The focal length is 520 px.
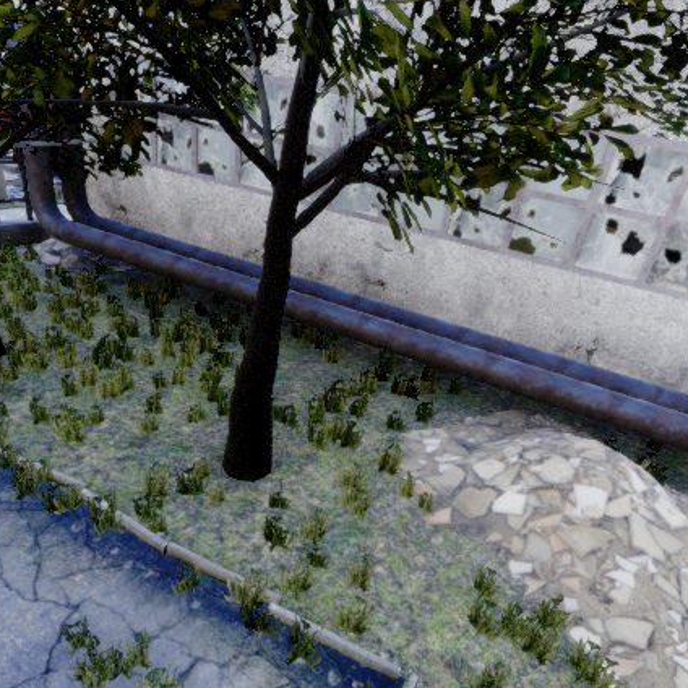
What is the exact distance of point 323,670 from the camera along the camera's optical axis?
4.86m

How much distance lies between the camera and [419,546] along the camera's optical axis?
6.63 m

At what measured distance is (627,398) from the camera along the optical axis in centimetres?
881

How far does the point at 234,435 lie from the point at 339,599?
8.49ft

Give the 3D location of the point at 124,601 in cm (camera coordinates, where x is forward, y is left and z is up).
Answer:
(523, 232, -272)

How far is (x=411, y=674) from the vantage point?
16.3 ft

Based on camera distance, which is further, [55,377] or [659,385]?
[659,385]

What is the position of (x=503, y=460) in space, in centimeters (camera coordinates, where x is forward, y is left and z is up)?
(780, -243, -179)

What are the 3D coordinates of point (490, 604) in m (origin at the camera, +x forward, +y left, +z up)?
(5.37, -1.58, -2.82)

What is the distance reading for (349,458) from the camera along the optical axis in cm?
817

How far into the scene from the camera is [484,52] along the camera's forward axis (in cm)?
449

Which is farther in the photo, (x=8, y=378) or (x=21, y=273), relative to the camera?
(x=21, y=273)

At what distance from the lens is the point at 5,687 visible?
169 inches

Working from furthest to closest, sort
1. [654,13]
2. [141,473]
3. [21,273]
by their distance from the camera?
[21,273], [141,473], [654,13]

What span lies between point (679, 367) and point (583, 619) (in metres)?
6.21

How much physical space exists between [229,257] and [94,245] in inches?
131

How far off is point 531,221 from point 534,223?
0.19 m

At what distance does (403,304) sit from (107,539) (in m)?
8.18

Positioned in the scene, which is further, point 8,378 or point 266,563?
point 8,378

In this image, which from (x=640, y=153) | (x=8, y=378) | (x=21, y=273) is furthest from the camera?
(x=640, y=153)

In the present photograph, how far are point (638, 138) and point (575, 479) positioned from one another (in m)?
6.22

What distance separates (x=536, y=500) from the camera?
6992mm

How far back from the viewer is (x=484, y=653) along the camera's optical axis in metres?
5.31
